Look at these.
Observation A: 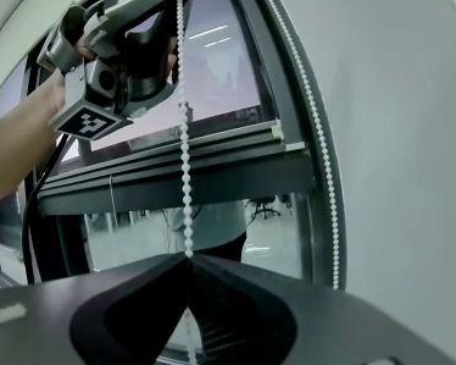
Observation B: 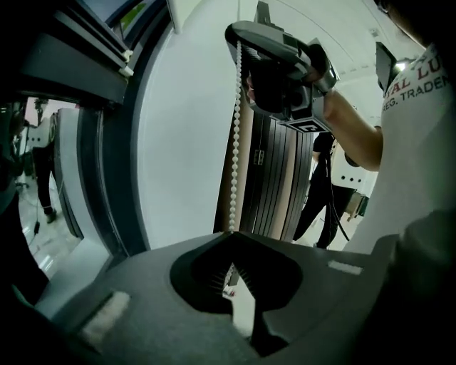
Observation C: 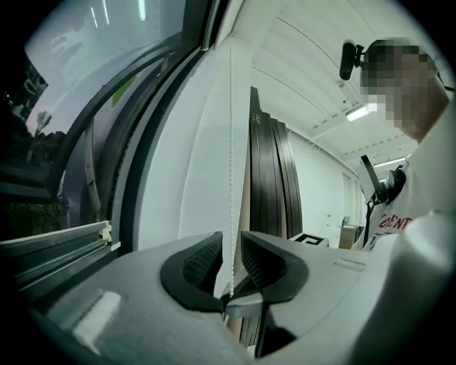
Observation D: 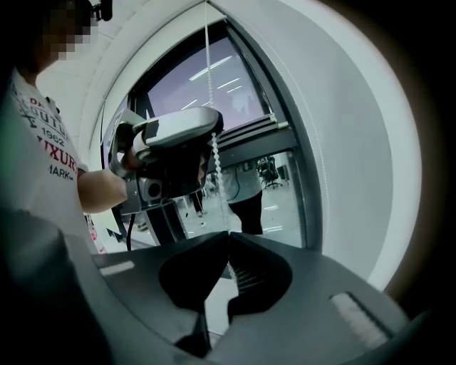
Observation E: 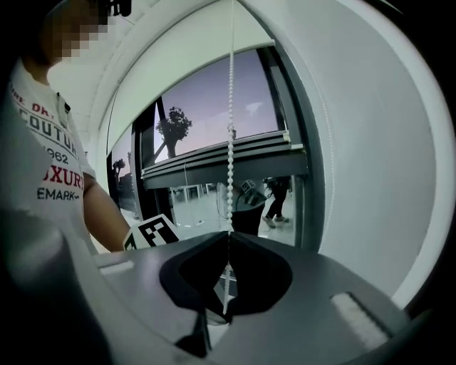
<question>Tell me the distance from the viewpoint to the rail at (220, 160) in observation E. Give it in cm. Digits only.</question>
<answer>35.9</answer>
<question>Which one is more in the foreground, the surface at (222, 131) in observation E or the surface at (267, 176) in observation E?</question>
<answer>surface at (267, 176) in observation E</answer>
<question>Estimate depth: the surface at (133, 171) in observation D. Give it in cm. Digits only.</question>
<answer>11.0</answer>
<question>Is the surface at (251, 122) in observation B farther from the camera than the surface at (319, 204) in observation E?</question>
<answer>yes</answer>
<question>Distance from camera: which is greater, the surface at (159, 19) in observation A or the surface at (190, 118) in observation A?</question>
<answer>surface at (190, 118) in observation A</answer>
